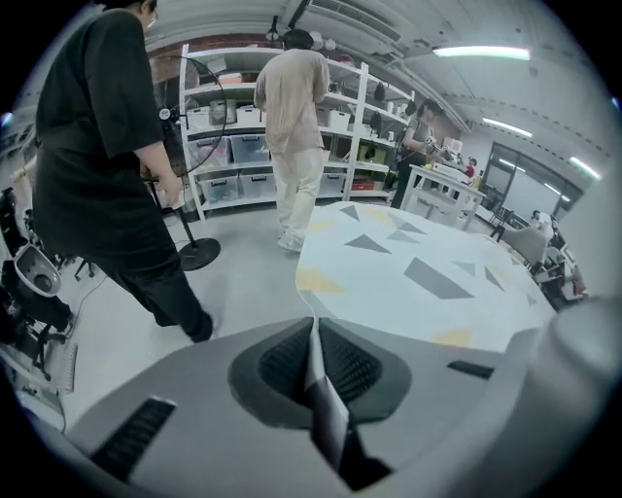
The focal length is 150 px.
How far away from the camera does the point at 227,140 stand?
1.10 metres

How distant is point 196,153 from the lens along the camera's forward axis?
104.3 cm

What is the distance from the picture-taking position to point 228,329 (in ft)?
2.40

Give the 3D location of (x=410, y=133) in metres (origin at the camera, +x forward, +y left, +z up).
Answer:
(1.087, -0.982, 1.178)

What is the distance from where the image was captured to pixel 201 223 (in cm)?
149.5

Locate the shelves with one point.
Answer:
(224,127)

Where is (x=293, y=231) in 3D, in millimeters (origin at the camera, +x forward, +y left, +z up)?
(1120, 152, 138)

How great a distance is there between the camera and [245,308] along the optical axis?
844mm

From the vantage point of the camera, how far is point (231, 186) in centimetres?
146.0

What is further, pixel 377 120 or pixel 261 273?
pixel 377 120

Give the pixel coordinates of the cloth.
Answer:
(409, 276)

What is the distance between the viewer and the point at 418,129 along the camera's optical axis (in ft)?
3.48

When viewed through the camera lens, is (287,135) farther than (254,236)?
No

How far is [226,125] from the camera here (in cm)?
105.5

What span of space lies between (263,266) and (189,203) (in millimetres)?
1295

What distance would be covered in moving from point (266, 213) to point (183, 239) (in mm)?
1003

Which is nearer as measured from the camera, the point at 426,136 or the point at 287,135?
the point at 287,135

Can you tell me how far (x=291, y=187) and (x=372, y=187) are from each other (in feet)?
6.31

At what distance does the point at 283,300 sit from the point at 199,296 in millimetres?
597
